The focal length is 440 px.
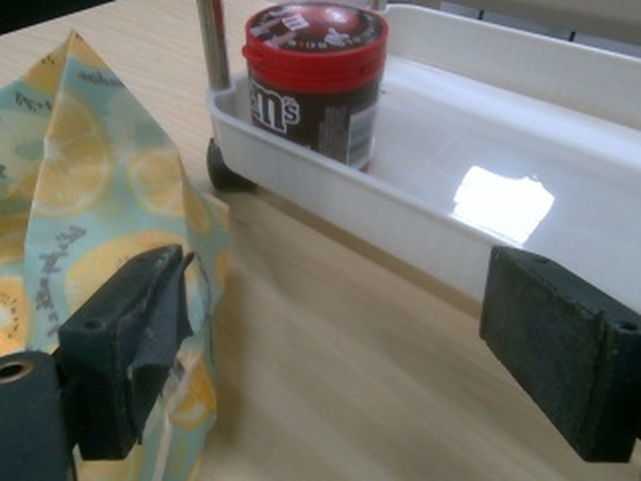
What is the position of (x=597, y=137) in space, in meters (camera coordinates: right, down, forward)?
(0.180, -0.067, 0.294)

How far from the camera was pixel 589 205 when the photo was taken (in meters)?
0.253

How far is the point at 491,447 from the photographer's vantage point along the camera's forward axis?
0.601 feet

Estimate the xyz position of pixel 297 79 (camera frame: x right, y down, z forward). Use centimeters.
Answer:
(-1.0, -6.8, 18.3)

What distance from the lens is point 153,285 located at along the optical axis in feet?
0.261

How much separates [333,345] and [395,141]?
0.141m

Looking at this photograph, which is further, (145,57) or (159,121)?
(145,57)

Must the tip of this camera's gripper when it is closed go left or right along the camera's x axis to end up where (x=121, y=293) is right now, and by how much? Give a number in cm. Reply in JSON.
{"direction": "left", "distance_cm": 3.7}

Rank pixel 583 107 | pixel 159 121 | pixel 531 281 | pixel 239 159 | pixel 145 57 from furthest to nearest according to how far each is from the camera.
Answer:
pixel 145 57 → pixel 159 121 → pixel 583 107 → pixel 239 159 → pixel 531 281

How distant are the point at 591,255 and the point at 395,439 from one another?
0.138m

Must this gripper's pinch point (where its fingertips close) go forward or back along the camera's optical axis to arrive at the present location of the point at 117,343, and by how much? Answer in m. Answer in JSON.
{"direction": "back", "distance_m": 0.048}

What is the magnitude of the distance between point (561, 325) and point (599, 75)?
0.284 m

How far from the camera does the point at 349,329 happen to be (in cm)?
21.9

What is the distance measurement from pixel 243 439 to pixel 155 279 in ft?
0.403

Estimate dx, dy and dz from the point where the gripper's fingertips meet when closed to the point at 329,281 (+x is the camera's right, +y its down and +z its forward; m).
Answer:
(0.003, 0.016, 0.126)

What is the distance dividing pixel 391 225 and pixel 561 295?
111mm

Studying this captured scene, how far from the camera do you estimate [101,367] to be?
0.064m

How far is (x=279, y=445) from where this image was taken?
17.8cm

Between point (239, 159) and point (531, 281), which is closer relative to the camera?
point (531, 281)

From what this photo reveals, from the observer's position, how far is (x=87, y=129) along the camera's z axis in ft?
0.565

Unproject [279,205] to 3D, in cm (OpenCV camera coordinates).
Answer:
(-2.7, -2.3, 27.9)

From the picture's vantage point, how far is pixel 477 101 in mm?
318

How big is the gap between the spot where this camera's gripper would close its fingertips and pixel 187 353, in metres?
0.061

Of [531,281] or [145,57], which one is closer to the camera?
[531,281]

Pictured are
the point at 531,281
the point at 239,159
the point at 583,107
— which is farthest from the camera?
the point at 583,107

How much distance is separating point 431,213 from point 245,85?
136mm

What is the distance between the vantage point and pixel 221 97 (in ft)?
0.749
